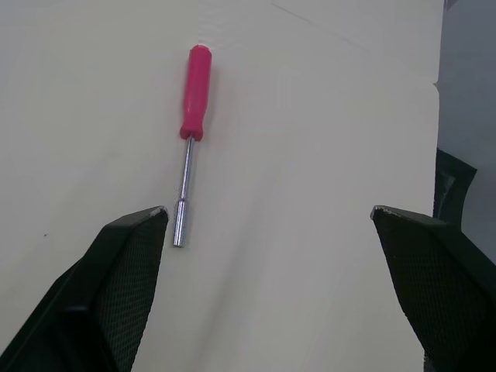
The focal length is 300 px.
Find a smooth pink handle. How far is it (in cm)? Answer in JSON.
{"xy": [200, 56], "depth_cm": 25.1}
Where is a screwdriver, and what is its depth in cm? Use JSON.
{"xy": [195, 102], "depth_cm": 24.0}
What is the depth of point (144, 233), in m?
0.081
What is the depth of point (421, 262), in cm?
7.5
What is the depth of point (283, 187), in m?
0.245
